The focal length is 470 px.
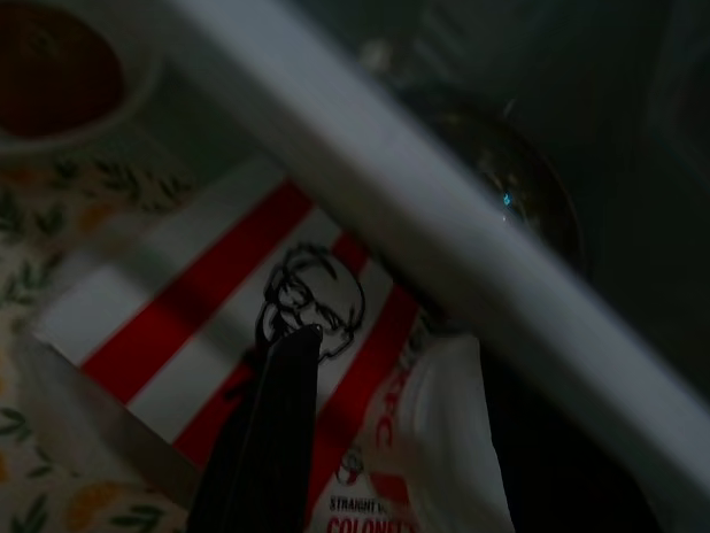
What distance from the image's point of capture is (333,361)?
0.158m

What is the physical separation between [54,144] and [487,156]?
0.235m

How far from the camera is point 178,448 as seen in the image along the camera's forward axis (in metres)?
0.127

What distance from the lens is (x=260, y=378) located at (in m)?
0.086

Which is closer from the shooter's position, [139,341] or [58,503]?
[139,341]

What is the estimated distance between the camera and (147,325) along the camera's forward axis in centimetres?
13.1

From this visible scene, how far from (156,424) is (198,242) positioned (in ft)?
0.178

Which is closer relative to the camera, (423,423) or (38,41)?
(423,423)

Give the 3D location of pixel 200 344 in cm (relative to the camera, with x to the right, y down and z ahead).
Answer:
(-4.5, 2.3, 13.6)

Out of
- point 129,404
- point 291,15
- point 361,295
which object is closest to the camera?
point 291,15

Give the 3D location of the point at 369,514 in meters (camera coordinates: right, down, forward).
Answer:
(0.005, 0.078, 0.148)

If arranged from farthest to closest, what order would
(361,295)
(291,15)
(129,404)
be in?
(361,295) > (129,404) > (291,15)

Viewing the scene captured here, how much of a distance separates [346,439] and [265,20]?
0.435 feet

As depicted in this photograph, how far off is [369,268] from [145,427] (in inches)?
3.72

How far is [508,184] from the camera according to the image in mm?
300

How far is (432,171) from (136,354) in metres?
0.108

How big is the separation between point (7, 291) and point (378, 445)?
0.570ft

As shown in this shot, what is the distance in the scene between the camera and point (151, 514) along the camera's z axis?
0.642 ft

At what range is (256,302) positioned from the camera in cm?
15.1

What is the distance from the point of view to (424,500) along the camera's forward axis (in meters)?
0.130

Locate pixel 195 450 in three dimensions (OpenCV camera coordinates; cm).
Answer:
(-4.4, 5.1, 12.8)

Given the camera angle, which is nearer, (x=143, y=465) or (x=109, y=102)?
(x=143, y=465)

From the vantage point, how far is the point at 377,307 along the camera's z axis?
0.583 ft
